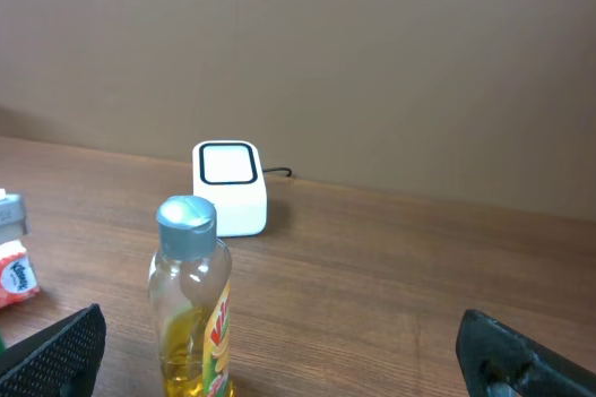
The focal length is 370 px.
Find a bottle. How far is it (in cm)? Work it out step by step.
Location: (190, 267)
Opposite edges: (149, 297), (227, 295)
Apparent span = √((227 − 149)² + (297 − 295)²) = 78 px
Physical span ≈ 4.3 cm
Depth = focal length × physical span ÷ apparent span = 370 × 4.3 ÷ 78 = 20.4 cm
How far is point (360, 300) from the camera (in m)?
0.374
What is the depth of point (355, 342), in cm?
32.5
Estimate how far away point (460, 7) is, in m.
0.488
